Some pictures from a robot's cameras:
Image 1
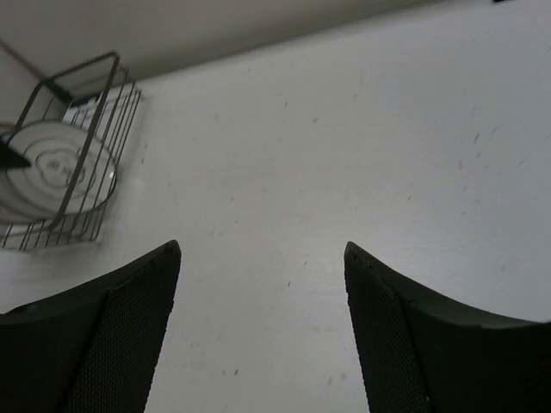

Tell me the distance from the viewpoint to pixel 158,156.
65.2 cm
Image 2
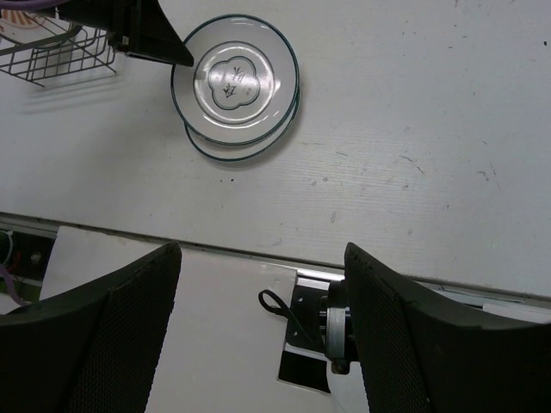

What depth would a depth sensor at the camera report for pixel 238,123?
48.9 cm
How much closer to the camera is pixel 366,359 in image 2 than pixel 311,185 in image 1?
37.8 cm
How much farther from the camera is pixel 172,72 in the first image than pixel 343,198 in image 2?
34.5 cm
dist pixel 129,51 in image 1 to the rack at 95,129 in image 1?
23.8 cm
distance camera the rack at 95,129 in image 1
66.1 cm
